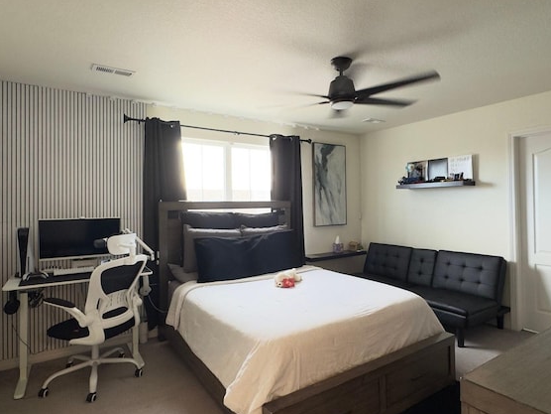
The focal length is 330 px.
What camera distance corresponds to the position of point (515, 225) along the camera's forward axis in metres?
3.45

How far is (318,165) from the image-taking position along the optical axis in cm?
479

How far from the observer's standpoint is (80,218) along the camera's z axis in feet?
10.1

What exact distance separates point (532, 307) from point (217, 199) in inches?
144

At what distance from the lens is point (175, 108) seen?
3.80 metres

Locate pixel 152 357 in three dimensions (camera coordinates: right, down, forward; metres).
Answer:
(-1.12, 1.37, 3.14)

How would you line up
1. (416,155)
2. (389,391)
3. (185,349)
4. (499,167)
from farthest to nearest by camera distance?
1. (416,155)
2. (499,167)
3. (185,349)
4. (389,391)

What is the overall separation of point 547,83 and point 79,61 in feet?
13.0

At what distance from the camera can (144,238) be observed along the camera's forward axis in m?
3.52

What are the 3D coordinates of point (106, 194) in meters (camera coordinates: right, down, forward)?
(-1.66, -0.13, 3.40)

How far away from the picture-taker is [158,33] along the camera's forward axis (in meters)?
2.14

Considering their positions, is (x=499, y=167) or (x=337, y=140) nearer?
(x=499, y=167)

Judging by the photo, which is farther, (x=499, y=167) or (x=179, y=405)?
(x=499, y=167)

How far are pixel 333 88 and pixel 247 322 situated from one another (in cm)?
170

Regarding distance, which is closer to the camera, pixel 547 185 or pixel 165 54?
pixel 165 54

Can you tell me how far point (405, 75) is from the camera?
2.78 metres

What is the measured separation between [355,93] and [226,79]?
1.18 meters

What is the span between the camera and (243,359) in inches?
74.9

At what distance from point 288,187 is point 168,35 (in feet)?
8.32

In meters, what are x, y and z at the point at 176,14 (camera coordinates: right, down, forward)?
(-0.56, -1.10, 1.93)

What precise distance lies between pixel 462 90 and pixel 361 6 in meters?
1.88

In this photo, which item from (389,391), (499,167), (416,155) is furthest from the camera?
(416,155)

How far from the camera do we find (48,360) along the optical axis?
314cm
